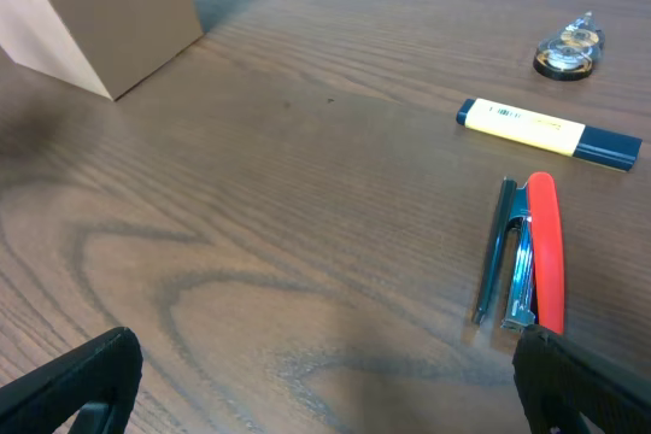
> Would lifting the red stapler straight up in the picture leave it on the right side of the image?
yes
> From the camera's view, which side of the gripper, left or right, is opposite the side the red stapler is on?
left
